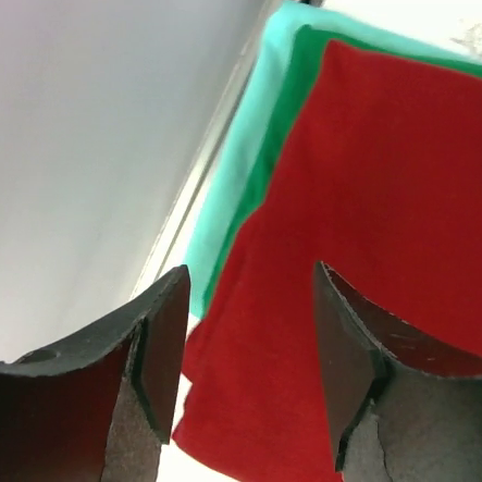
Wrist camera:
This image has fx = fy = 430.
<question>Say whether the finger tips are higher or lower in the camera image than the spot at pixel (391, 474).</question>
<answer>higher</answer>
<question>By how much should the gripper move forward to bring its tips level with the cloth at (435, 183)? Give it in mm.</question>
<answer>roughly 62 mm</answer>
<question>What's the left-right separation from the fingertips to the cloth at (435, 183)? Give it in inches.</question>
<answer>3.5 in right</answer>
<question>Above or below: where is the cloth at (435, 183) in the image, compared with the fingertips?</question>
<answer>above</answer>
